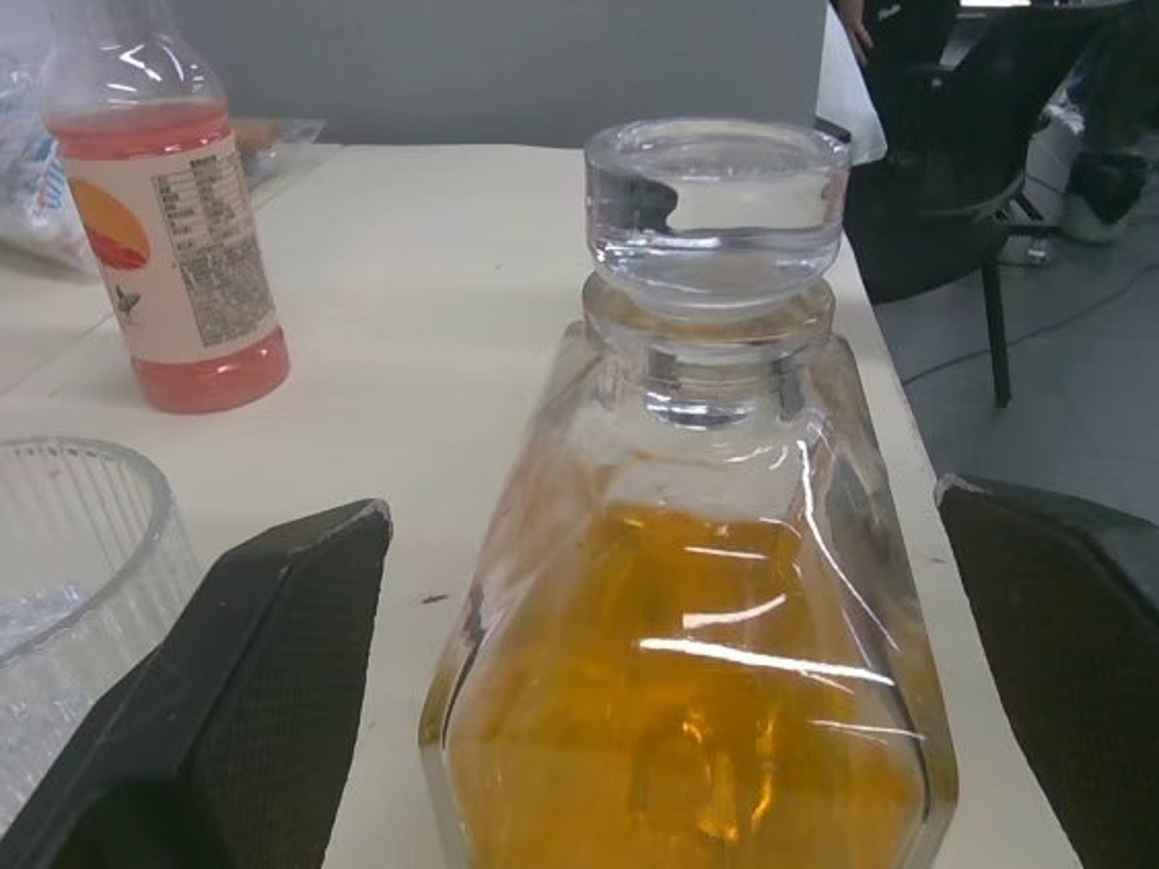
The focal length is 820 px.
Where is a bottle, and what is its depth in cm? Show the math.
Position in the image: (130, 99)
Edge pixels: (76, 201), (233, 145)
Span in pixels = sqrt((233 - 76)**2 + (201 - 145)**2) = 167 px
Real span ~ 6.0 cm
Distance from the camera = focal length * real span / span in pixels = 820 * 6.0 / 167 = 29.5 cm
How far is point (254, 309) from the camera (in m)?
0.335
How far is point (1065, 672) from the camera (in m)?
0.073
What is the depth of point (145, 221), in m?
0.297
